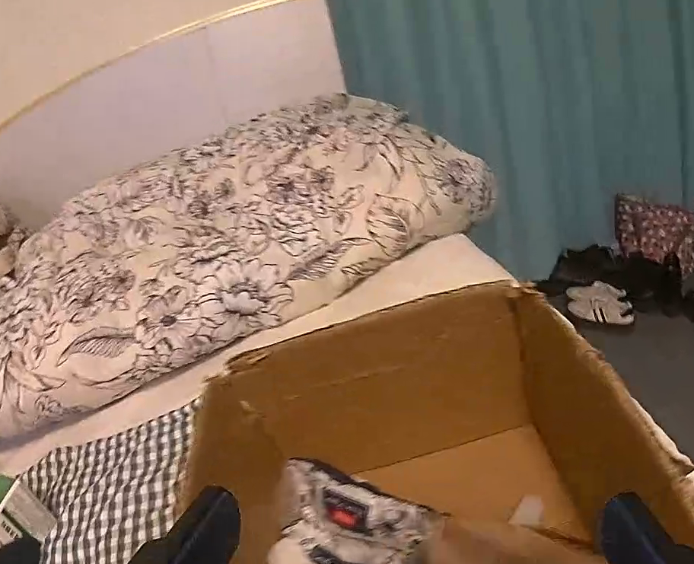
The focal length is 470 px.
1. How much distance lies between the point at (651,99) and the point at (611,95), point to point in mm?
about 198 mm
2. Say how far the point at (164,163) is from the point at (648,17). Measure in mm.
about 1616 mm
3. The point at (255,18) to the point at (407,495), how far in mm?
about 1206 mm
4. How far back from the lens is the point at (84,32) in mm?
about 1028 mm
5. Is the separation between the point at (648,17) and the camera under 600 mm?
nope
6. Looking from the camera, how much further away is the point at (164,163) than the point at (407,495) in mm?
about 516 mm
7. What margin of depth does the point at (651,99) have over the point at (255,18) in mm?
about 280 mm
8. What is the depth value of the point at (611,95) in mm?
about 1374 mm
